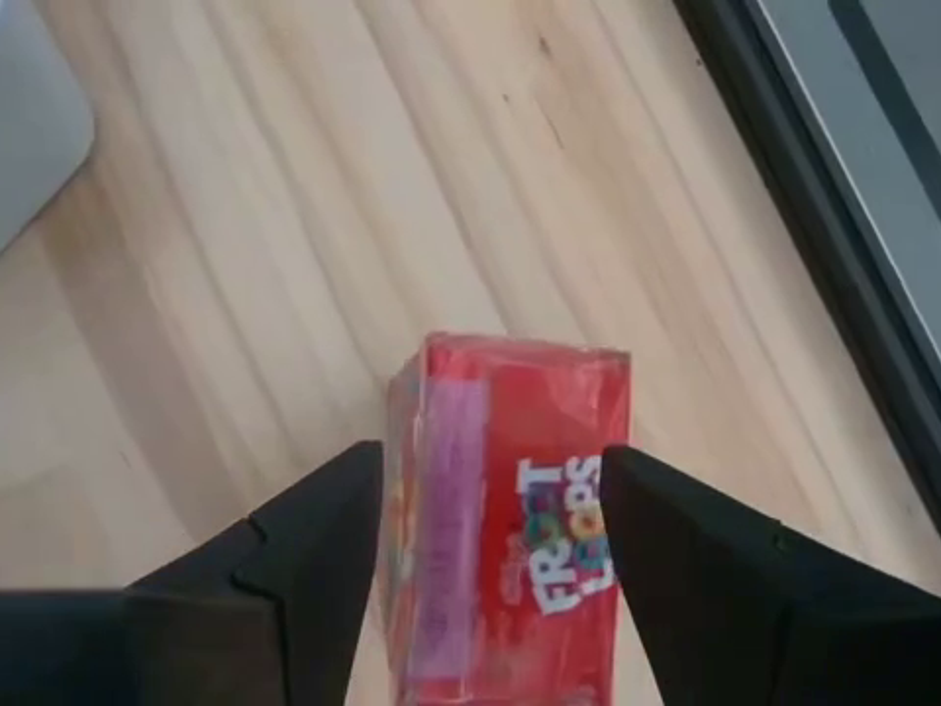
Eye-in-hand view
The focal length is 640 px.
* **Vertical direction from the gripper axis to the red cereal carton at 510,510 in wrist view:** down
